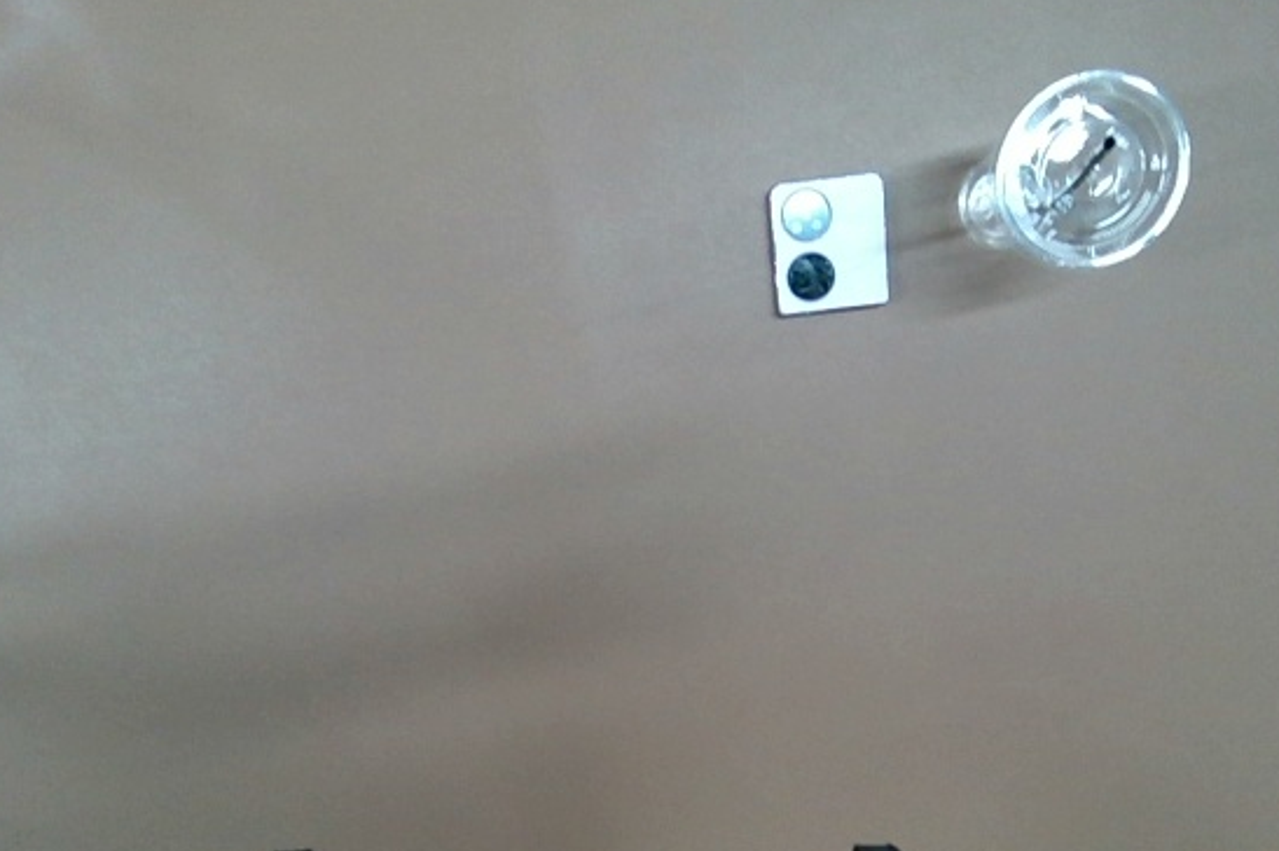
To grasp the phone, the gripper must open about 3 inches.
Comparing how far the phone and the cup are from the camera, the farther is the phone.
The cup at (x=1093, y=167) and the phone at (x=828, y=246) sit about 7 inches from each other.
